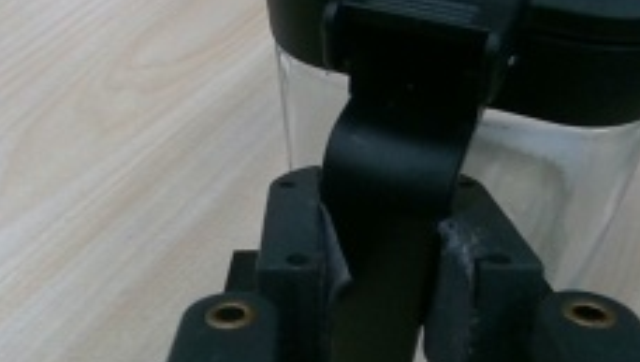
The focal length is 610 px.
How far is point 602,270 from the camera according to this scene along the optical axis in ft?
0.522

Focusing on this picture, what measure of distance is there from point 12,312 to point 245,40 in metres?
0.122

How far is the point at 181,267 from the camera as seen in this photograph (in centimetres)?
16.5

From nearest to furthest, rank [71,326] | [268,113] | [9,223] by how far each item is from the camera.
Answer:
1. [71,326]
2. [9,223]
3. [268,113]

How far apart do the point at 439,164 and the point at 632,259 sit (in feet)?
0.370

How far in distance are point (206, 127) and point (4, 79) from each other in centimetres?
8.4

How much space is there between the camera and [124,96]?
210mm

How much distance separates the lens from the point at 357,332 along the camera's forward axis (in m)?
0.090

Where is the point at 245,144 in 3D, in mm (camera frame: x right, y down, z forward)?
(-23, -12, 192)

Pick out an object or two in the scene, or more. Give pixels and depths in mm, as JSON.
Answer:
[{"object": "black latch", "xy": [397, 186], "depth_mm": 75}]

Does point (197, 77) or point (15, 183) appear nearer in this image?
point (15, 183)

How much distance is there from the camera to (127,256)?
0.551 ft

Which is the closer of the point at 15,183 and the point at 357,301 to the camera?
the point at 357,301

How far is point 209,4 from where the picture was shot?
0.796ft

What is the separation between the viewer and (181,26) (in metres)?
0.234

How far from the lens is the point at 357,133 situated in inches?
3.08

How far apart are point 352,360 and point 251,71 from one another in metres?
0.141

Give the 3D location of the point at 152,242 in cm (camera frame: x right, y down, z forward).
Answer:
(-4.7, 1.7, 17.1)
